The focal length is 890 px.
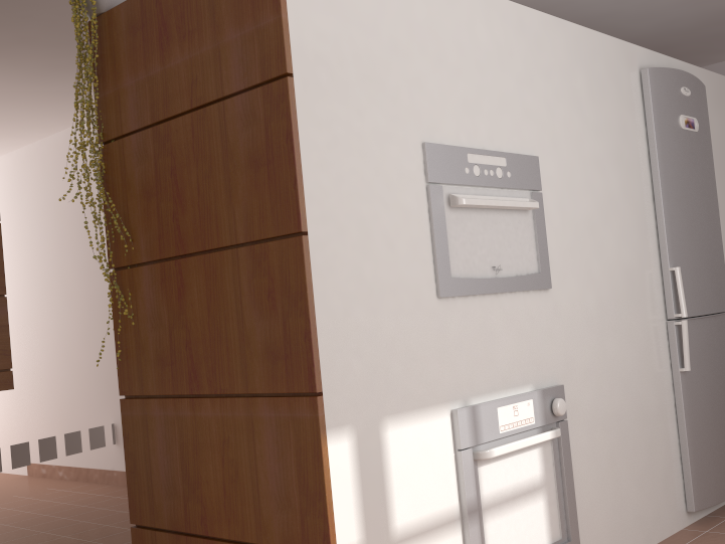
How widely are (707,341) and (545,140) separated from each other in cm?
132

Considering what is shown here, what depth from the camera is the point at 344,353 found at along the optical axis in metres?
2.28

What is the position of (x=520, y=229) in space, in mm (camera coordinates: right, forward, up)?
(518, 2920, 138)

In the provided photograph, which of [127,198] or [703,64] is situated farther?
[703,64]

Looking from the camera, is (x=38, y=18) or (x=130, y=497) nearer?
(x=130, y=497)

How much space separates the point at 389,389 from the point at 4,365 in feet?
7.84

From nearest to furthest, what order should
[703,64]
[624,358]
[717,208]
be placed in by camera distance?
[624,358]
[717,208]
[703,64]

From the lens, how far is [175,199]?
8.44 ft

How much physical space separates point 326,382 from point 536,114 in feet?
4.51

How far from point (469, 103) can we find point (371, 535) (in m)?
1.35

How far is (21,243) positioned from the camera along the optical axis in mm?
6863

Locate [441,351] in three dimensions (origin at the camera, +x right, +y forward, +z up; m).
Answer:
(0.23, 2.57, -0.23)

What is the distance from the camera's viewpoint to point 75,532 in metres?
4.66

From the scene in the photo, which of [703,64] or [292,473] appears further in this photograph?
[703,64]

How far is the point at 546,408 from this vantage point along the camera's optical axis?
2897 millimetres

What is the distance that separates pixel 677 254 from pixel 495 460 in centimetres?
149

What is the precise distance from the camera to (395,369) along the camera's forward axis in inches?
95.1

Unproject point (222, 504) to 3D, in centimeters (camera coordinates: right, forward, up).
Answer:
(-39, 246, -64)

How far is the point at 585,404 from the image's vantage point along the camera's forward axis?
313 cm

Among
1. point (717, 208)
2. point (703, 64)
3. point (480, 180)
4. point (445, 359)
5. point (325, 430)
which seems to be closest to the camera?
point (325, 430)

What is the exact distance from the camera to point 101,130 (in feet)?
9.29

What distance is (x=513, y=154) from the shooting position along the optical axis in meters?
2.93

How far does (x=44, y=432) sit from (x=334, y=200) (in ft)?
16.9
